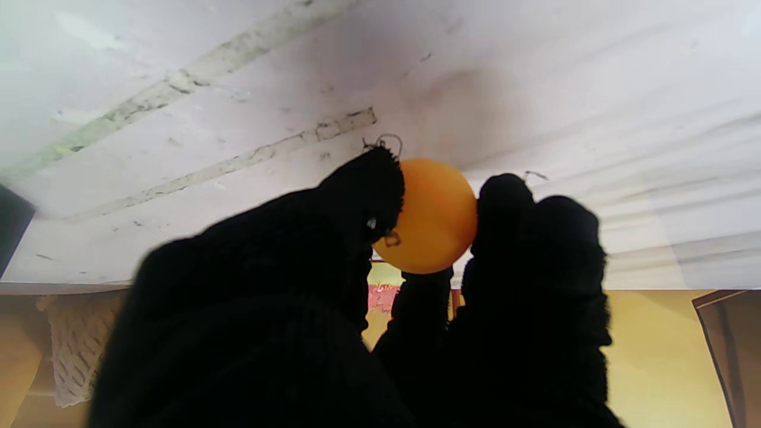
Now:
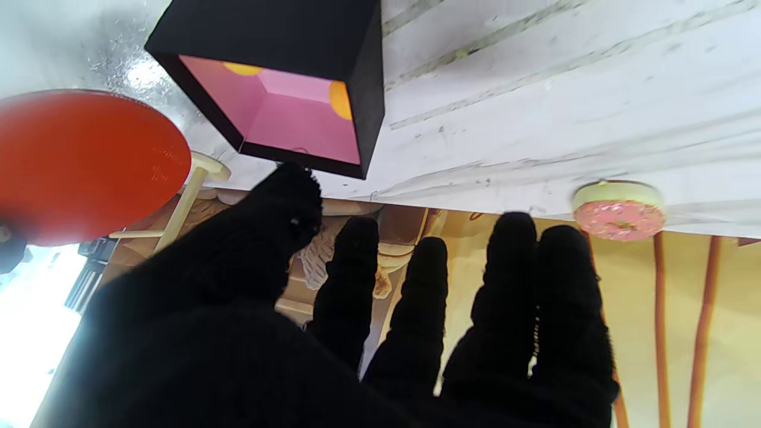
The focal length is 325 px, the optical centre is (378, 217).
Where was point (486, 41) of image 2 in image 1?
[80, 138]
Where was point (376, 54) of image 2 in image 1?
out of view
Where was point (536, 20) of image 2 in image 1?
[123, 118]
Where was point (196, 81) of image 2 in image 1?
out of view
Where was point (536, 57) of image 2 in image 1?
[171, 158]
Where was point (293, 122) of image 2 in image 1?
out of view
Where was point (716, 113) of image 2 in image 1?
hidden
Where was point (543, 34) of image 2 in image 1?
[150, 134]
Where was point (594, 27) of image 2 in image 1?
[209, 130]
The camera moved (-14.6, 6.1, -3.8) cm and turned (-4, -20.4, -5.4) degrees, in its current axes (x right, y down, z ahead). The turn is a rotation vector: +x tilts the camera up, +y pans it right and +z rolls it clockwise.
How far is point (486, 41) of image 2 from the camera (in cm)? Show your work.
Match in image 1: (80, 138)
Lens distortion: small
Corrected for the turn = (80, 138) rotated by (4, 20.4, 5.4) degrees = (250, 114)
Parallax in x = 250 − 486 = -236 px
Pixels from centre = 250 − 378 = -128 px
Depth = (focal length × move right − pixels from centre × move ahead) / parallax = (325 × (-14.6) − (-128) × (-3.8)) / (-236) = (-4745 − 486.4) / (-236) = -5231.4 / (-236) = 22.2 cm
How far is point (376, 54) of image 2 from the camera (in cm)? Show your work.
Match in image 1: out of view, so can't triangulate
Depth ≈ 23.1 cm
